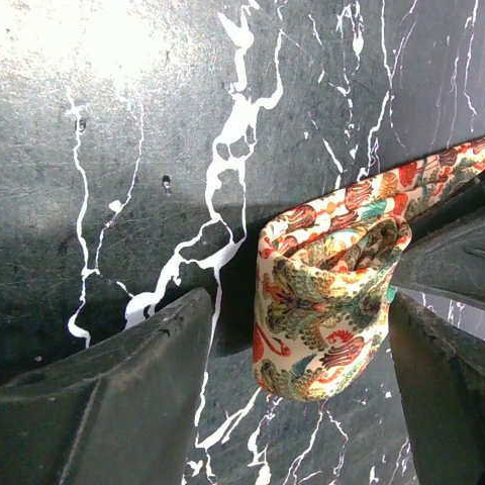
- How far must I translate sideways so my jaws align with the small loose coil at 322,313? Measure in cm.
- Right by 0.8cm.
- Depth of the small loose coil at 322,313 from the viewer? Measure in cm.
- 13.8cm.
